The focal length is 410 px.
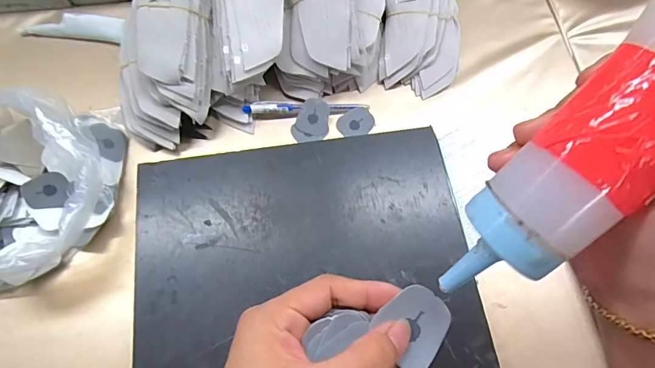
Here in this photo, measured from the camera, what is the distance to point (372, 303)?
0.700 feet

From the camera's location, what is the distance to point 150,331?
0.353 metres

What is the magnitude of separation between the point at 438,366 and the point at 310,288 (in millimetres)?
197

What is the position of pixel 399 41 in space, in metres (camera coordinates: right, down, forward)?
(0.082, -0.162, 0.472)

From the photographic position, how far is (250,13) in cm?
42.7

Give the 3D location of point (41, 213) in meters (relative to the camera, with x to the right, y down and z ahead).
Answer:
(-0.267, 0.027, 0.387)

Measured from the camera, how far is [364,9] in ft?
1.536

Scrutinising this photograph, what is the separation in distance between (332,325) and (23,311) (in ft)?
1.087

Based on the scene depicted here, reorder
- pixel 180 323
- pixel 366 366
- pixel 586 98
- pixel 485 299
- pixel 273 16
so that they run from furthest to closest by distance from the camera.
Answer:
pixel 273 16 → pixel 485 299 → pixel 180 323 → pixel 366 366 → pixel 586 98

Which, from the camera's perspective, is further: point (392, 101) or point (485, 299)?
point (392, 101)

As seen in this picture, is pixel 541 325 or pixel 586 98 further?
pixel 541 325

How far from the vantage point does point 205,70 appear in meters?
0.429

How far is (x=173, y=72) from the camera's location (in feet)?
1.300

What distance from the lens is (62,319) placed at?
14.90 inches

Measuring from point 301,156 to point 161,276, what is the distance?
0.566ft

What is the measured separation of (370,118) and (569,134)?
30.3 cm

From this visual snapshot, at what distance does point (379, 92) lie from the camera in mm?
473

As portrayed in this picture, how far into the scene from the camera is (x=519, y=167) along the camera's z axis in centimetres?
17.7

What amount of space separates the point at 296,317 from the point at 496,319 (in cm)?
26.0

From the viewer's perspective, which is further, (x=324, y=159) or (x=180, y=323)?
(x=324, y=159)

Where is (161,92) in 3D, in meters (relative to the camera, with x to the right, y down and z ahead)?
(-0.163, -0.090, 0.407)

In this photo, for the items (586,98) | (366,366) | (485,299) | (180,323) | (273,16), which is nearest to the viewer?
(586,98)

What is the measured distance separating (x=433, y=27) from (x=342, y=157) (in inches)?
7.34
